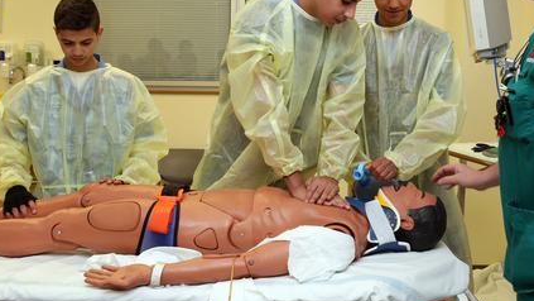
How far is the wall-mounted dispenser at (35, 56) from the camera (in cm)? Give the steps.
Opposite edges: (33, 41), (33, 73)
Physical size ≈ 22.5 cm
Size in pixels = 73 − 41 = 32 px
Focal length ≈ 550 px
Depth = focal length × physical size / size in pixels = 550 × 22.5 / 32 = 386.7 cm
